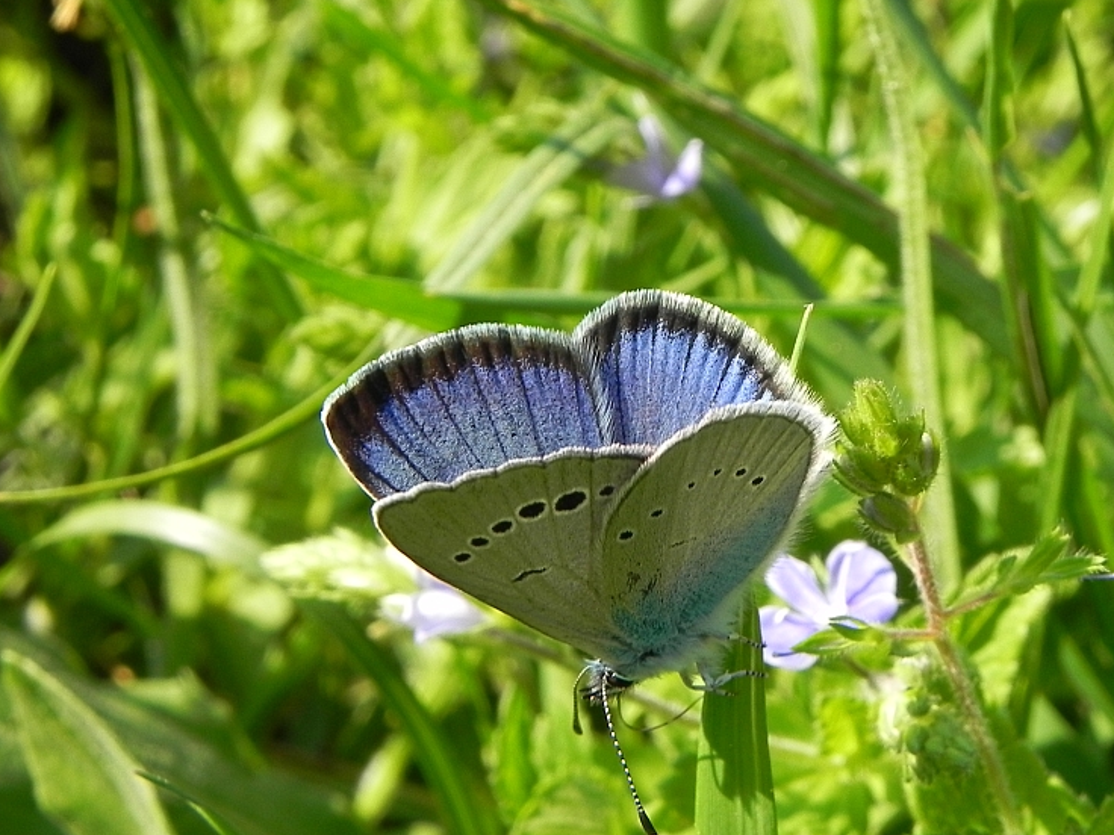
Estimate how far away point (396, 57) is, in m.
0.288
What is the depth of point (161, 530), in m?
0.193
